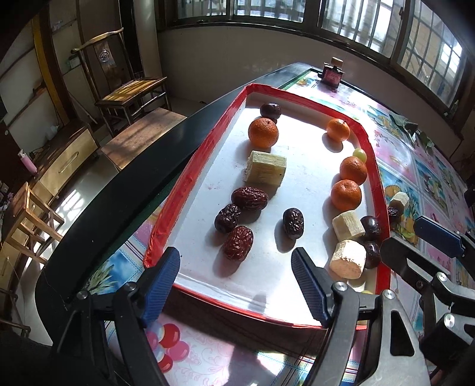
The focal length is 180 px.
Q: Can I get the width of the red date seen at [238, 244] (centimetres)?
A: ~1.9 centimetres.
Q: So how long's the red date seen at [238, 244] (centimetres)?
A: ~2.8 centimetres.
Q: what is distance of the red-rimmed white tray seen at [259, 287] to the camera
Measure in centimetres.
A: ~13.5 centimetres.
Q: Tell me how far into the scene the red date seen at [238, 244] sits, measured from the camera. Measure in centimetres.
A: ~13.4 centimetres.
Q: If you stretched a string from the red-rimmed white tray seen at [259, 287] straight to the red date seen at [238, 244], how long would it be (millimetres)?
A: ~41 millimetres.
